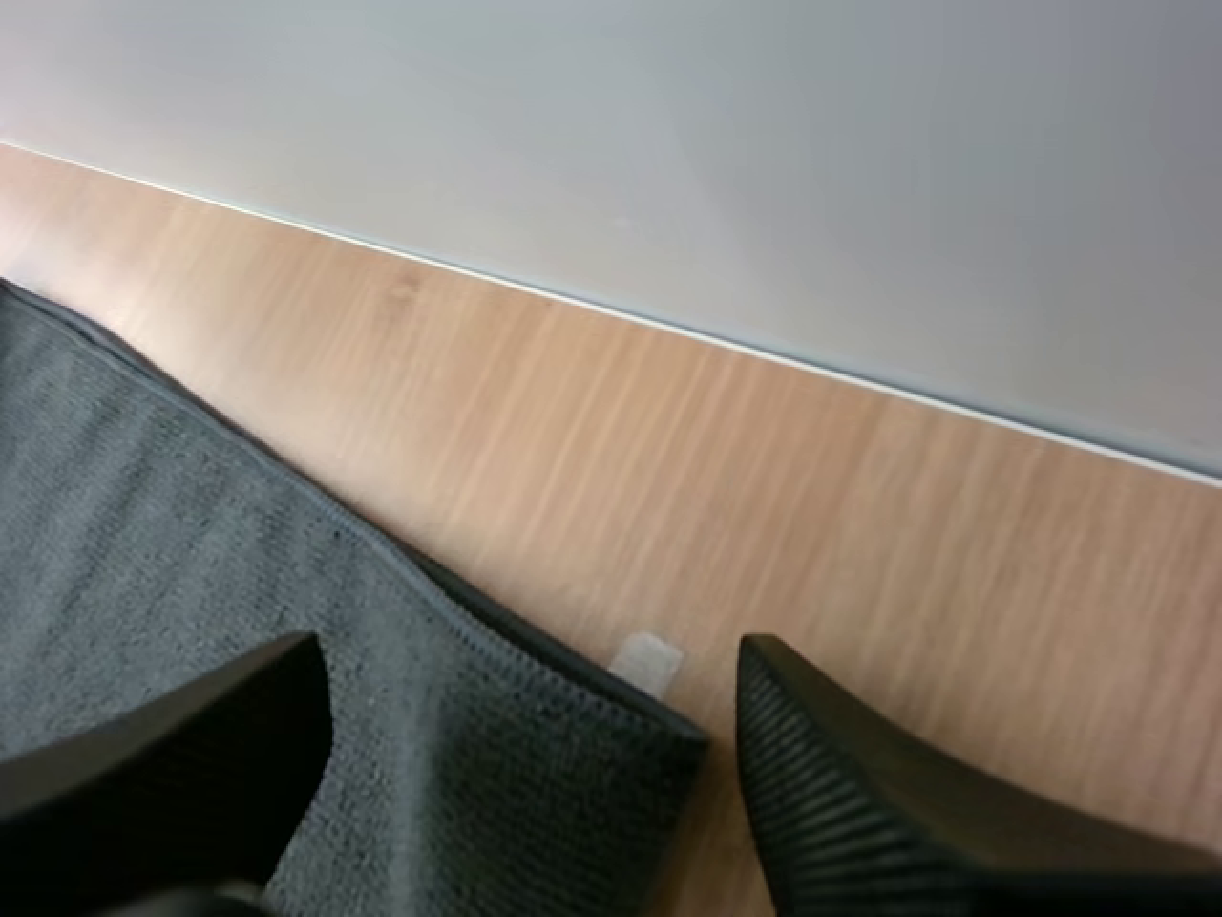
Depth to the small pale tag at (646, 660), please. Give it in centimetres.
12.9cm
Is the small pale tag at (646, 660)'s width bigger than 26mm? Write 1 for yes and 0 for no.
0
